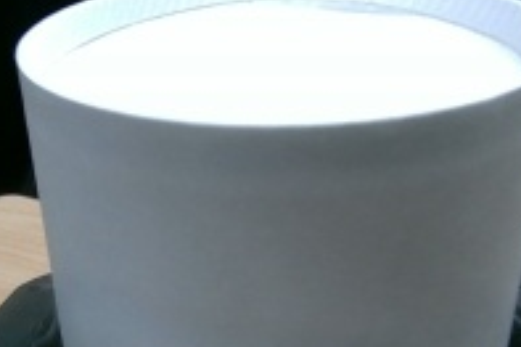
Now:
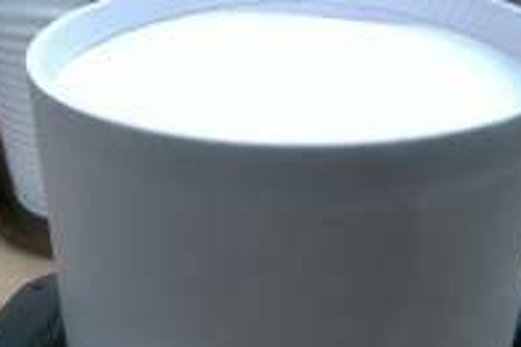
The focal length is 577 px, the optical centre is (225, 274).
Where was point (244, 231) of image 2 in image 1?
moved
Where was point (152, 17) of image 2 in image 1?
moved
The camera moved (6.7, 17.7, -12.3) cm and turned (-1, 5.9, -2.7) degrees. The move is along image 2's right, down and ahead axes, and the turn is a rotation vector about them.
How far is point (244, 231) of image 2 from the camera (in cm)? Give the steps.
Same point in image 1: it moved, so can't triangulate
Depth by eye ≈ 4.6 cm
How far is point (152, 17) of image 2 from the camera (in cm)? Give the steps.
Same point in image 1: it moved, so can't triangulate
Depth by eye ≈ 7.3 cm
